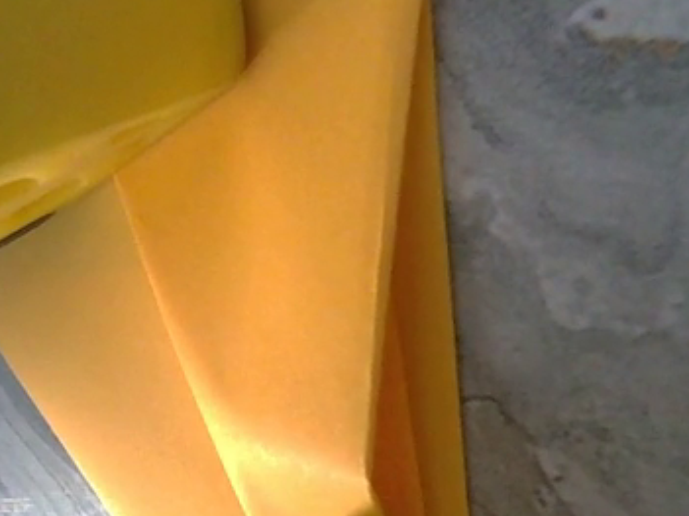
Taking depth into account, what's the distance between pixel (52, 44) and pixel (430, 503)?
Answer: 5.3 cm
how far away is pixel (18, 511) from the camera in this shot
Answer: 13.2 cm
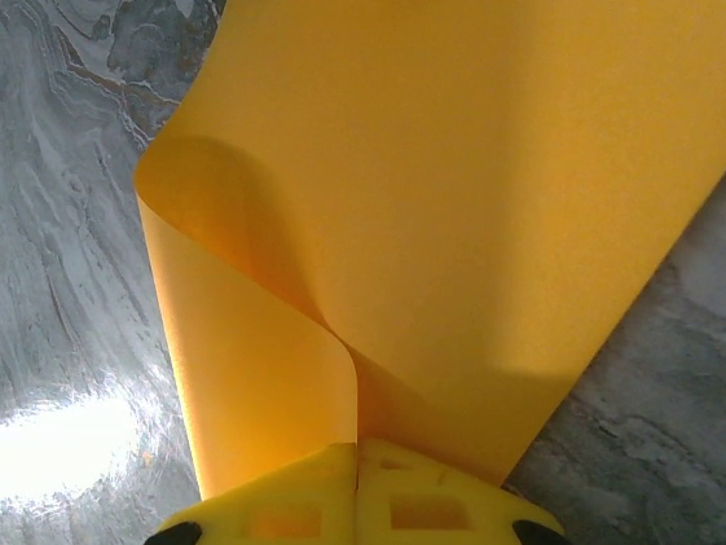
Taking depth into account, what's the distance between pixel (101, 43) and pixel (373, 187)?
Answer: 10.5 cm
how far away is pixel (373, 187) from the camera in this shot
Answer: 8.7 cm
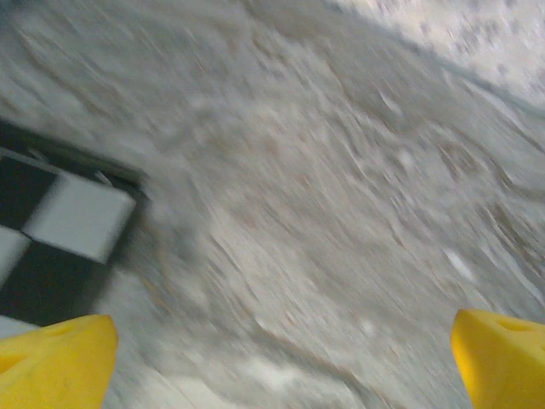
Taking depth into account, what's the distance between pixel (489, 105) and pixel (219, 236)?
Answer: 37.8 cm
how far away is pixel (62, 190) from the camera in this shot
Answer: 19.2 cm
